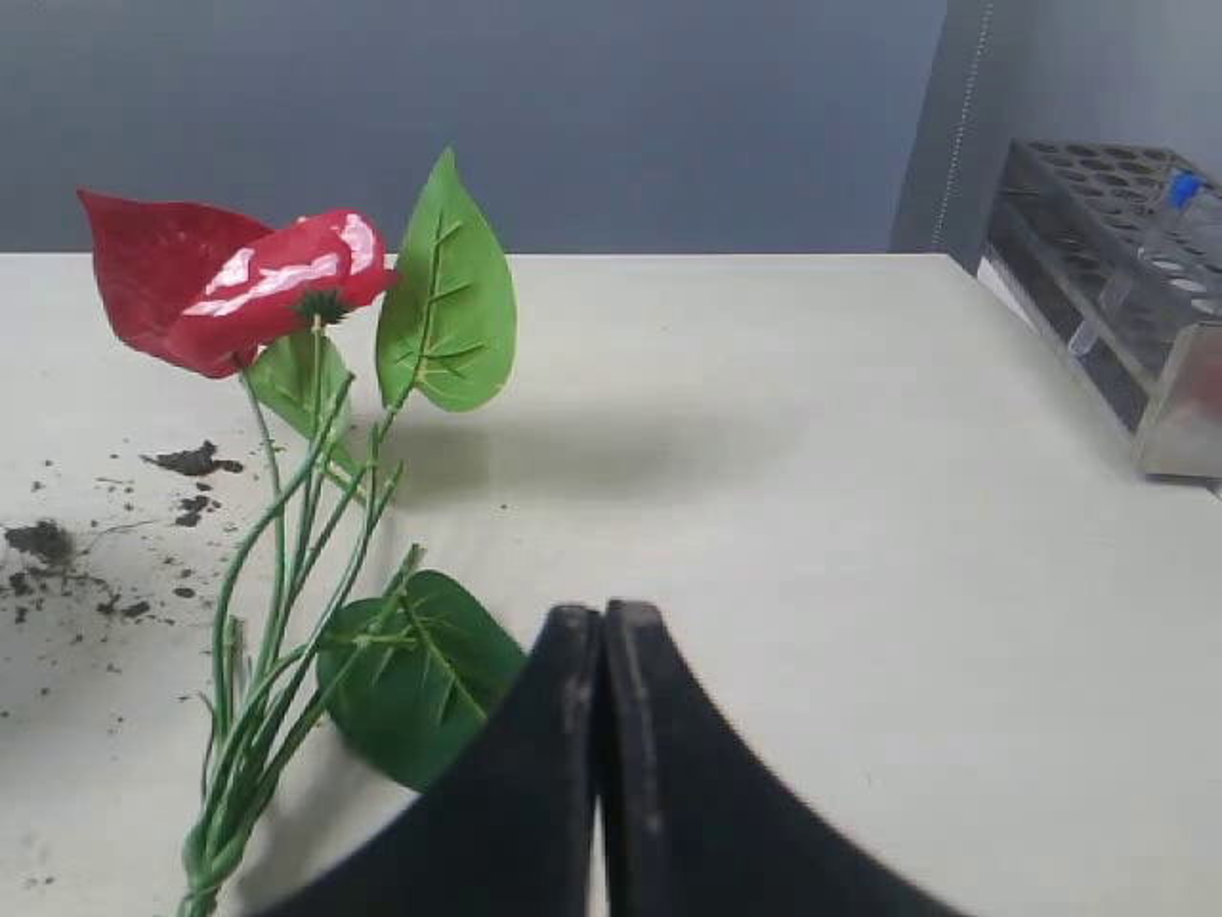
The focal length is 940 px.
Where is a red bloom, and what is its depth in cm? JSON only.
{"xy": [201, 285], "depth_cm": 42.5}
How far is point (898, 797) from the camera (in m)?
0.318
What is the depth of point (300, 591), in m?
0.384
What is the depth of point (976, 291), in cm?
67.2
